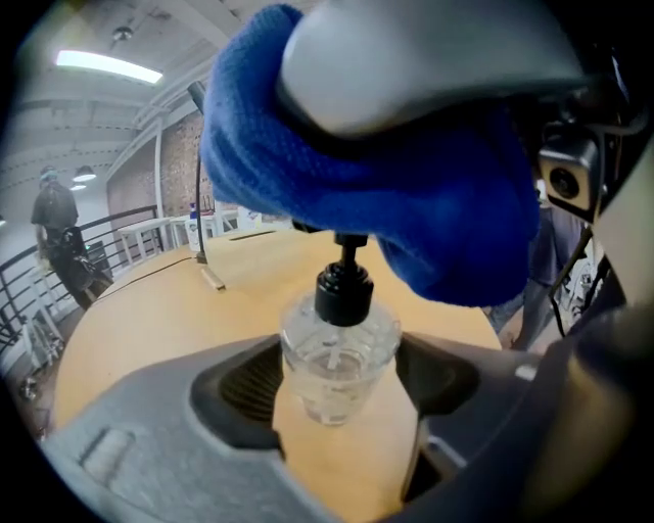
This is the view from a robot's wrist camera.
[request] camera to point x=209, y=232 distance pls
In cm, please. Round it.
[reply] 123 cm
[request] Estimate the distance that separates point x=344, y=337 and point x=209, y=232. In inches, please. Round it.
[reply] 66 in
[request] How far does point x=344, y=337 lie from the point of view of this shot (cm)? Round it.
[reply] 7 cm
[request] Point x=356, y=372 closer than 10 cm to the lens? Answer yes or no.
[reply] yes
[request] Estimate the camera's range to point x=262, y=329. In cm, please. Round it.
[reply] 20 cm
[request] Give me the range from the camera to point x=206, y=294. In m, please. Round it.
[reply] 0.24 m
